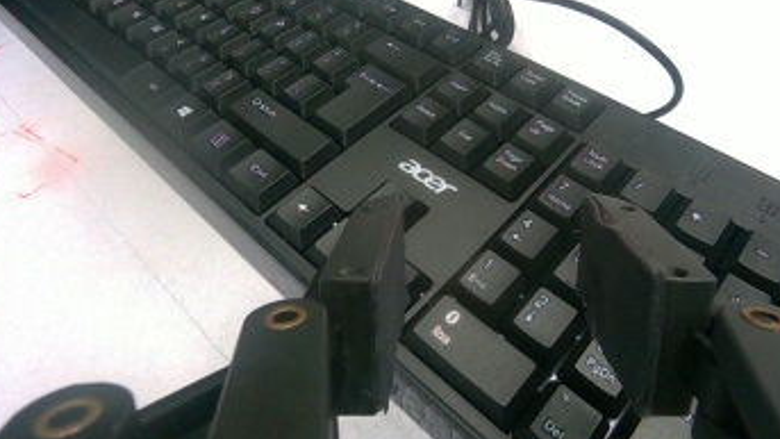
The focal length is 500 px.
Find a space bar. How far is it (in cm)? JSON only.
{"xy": [110, 55], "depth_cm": 21.3}
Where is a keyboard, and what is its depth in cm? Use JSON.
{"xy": [317, 98], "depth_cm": 18.9}
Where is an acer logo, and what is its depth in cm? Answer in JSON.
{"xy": [412, 167], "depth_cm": 17.1}
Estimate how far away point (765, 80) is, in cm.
23.0
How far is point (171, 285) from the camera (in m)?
0.162
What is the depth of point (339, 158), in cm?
17.3
